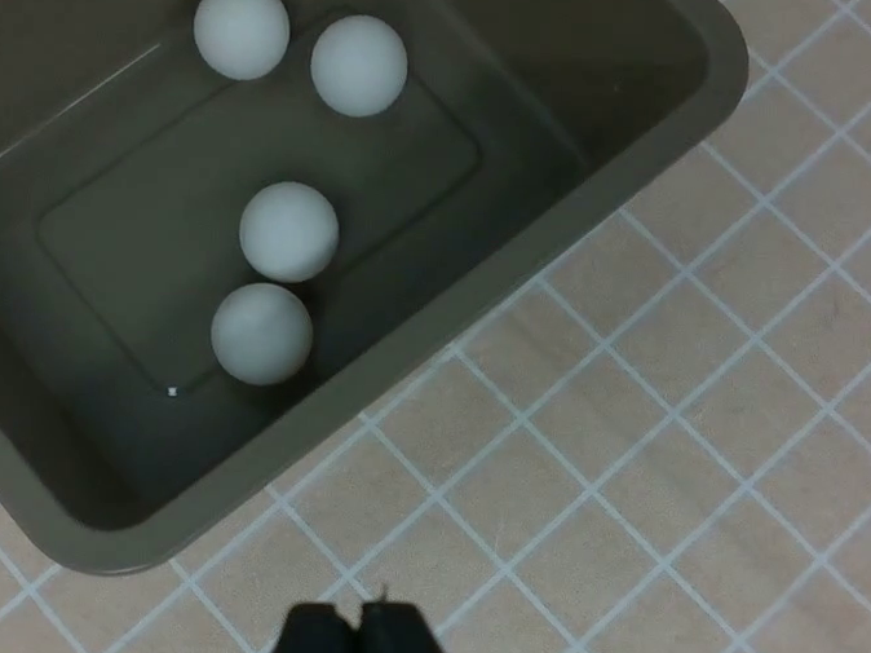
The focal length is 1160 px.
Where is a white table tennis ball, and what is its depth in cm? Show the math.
Position in the image: (359, 60)
Edges: (324, 101), (394, 31)
Size in the image = sqrt((394 - 324)^2 + (101 - 31)^2) = 99 px
Actual size ≈ 3.8 cm
Depth = focal length * actual size / size in the image = 1160 * 3.8 / 99 = 44.5 cm
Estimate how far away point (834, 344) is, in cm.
49.1
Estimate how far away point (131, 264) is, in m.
0.48
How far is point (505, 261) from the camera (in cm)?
39.4
